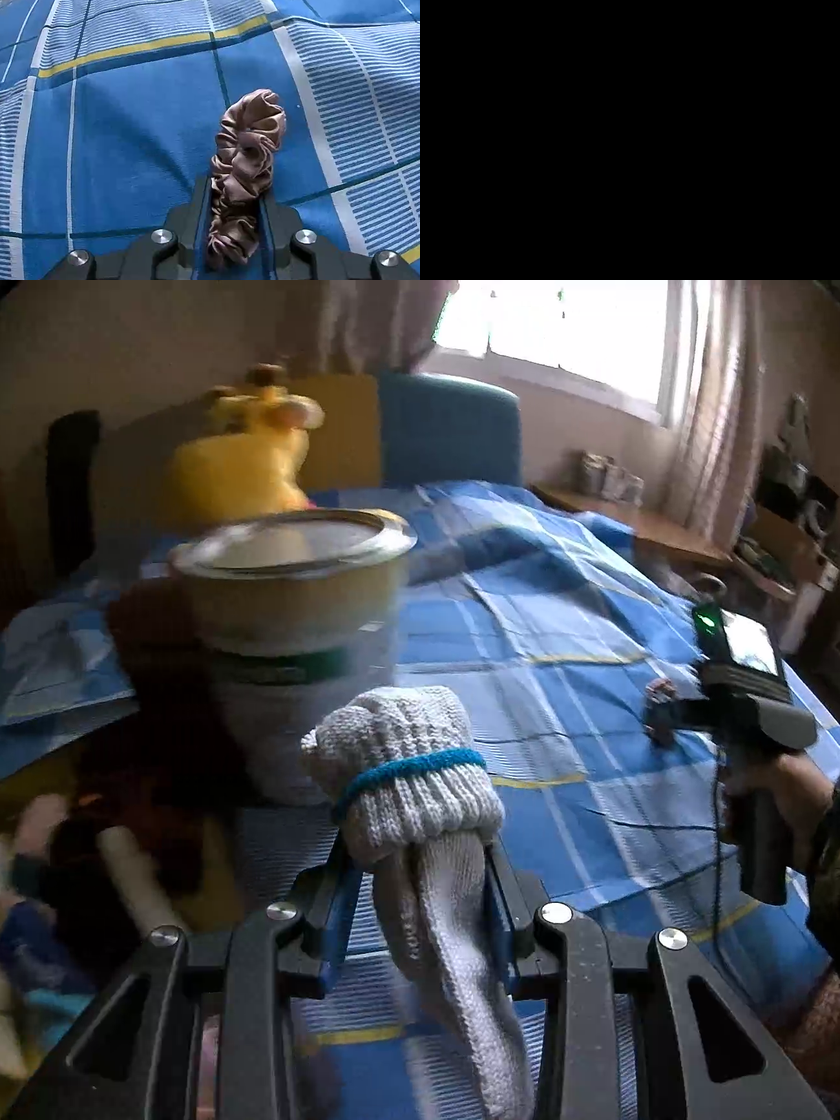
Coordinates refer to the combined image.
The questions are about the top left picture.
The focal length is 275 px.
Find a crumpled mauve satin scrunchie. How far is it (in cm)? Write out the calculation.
Location: (244, 157)
Opposite edges: (211, 172), (271, 186)
Size in the image = sqrt((271 - 211)**2 + (186 - 172)**2) = 62 px
Real size ~ 2.5 cm
Depth = focal length * real size / size in the image = 275 * 2.5 / 62 = 11.1 cm
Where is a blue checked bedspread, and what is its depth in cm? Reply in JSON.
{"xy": [372, 76], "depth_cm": 14.4}
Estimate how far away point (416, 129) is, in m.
0.133
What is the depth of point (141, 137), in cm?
13.7
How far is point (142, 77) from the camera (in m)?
0.156
